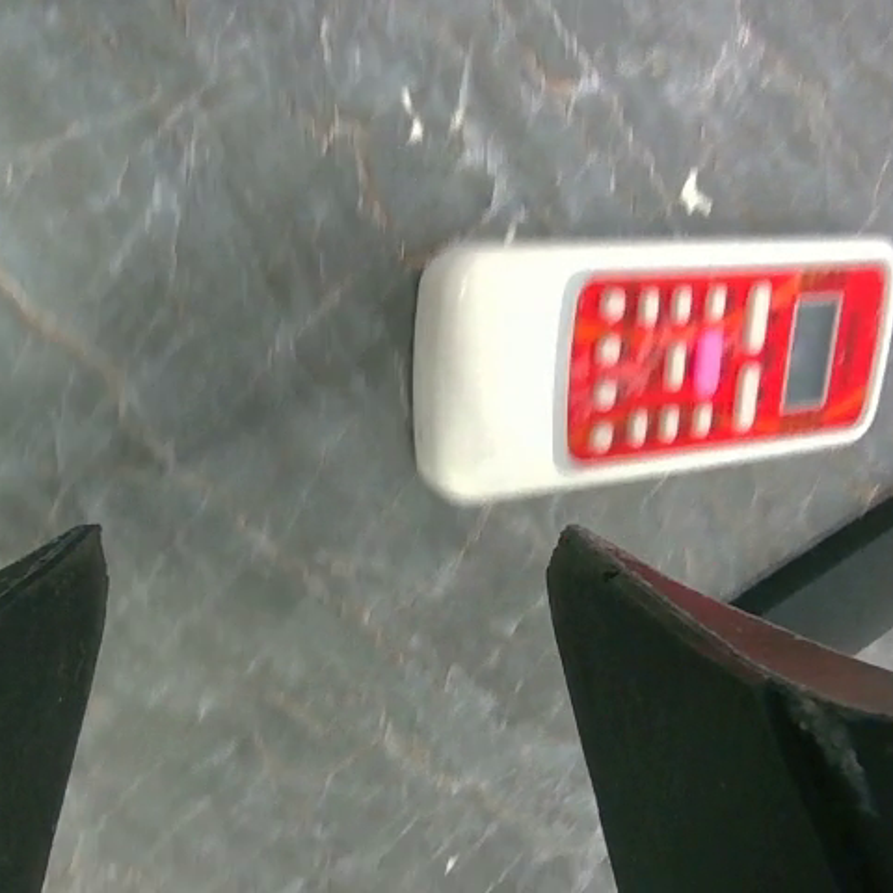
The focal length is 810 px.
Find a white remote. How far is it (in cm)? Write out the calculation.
Location: (622, 361)
Opposite edges: (655, 243), (659, 475)
Apparent span = sqrt((659 - 655)**2 + (475 - 243)**2) = 232 px
True span ~ 5.3 cm
Depth = focal length * true span / apparent span = 810 * 5.3 / 232 = 18.5 cm
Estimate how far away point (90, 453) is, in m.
0.154
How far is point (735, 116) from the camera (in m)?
0.190
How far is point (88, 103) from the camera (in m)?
0.138
